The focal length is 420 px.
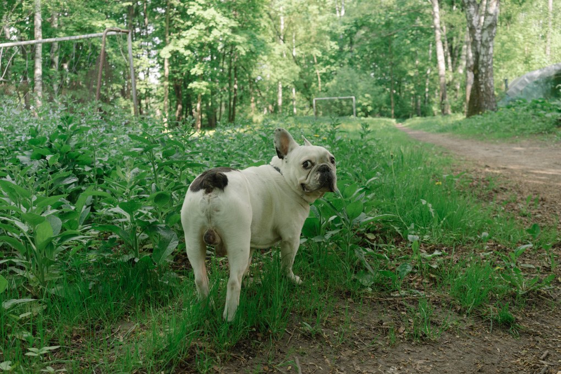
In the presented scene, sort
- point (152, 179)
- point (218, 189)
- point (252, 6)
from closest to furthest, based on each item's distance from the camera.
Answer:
1. point (218, 189)
2. point (152, 179)
3. point (252, 6)

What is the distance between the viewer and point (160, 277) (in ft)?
9.24

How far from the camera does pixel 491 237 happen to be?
4047 mm

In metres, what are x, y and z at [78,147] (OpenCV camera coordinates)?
(-2.10, -0.41, 4.33)

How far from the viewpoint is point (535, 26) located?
166 ft

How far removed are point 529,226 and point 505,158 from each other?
18.1 ft

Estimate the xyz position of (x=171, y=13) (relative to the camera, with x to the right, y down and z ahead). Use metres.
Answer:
(-6.72, -10.69, 25.56)

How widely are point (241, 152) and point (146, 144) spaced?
1.57 metres

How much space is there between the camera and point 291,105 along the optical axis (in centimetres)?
4097

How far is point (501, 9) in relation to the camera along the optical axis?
124 ft

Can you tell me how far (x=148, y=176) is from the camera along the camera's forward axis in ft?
11.8

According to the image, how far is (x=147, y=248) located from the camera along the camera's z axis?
11.4 feet

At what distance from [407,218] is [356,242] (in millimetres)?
819

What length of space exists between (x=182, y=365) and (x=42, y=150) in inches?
112

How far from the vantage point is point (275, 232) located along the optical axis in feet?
8.61

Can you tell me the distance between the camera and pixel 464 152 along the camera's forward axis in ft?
35.2

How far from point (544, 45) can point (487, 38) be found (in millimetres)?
39785

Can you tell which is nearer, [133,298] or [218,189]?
[218,189]

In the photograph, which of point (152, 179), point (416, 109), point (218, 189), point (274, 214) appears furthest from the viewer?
point (416, 109)

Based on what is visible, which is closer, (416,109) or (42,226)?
(42,226)

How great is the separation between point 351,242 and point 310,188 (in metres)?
1.34

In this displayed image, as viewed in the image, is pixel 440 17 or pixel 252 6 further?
pixel 440 17

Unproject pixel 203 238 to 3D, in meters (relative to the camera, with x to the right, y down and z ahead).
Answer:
(-0.40, 0.27, 2.16)
